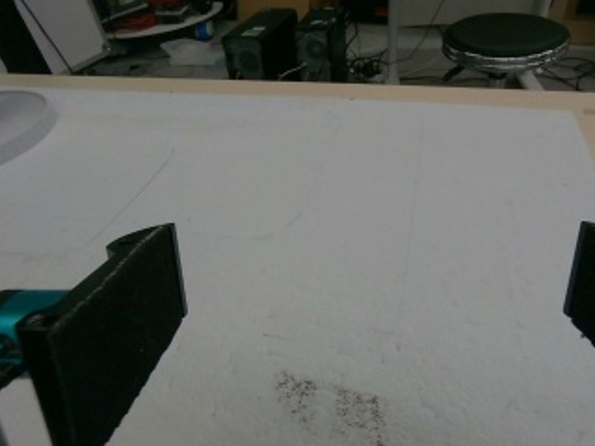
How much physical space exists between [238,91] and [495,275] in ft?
1.10

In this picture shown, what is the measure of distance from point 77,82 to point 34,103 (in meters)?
0.14

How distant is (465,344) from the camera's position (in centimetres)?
18.5

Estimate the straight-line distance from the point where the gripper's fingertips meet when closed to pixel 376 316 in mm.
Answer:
103

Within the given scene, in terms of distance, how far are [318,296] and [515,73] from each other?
3.316 feet

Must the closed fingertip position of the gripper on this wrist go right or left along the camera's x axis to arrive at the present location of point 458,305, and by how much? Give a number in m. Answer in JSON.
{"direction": "right", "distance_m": 0.065}

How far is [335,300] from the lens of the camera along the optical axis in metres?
0.21

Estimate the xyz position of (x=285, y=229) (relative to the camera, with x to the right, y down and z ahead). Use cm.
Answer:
(-0.7, 0.4, 26.1)

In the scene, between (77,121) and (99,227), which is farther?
(77,121)

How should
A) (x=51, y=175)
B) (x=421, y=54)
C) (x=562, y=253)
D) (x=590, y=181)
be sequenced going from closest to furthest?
(x=562, y=253) → (x=590, y=181) → (x=51, y=175) → (x=421, y=54)

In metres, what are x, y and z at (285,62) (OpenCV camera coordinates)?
(-0.047, -0.684, 1.726)

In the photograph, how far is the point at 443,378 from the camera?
0.17 m

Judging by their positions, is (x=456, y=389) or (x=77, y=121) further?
(x=77, y=121)

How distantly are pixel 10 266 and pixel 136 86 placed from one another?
0.980 feet

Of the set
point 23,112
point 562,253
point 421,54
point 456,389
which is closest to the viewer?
point 456,389

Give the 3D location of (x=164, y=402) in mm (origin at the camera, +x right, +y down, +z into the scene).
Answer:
(-59, 80, 185)

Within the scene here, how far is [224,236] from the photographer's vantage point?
263 millimetres

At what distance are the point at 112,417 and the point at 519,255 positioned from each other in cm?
21.8

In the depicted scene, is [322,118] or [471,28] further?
[471,28]

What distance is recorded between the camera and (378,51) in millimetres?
2100

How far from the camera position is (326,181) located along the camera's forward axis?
0.969 feet

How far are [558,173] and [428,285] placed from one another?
0.14 metres

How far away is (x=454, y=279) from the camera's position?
21.4cm

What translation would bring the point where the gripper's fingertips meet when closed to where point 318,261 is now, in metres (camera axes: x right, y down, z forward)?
(-0.005, 0.016, 0.126)

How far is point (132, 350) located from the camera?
75 mm

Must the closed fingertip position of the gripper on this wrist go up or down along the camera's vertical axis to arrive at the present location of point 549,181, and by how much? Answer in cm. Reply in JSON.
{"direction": "up", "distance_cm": 3.5}

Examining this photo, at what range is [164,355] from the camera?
0.20m
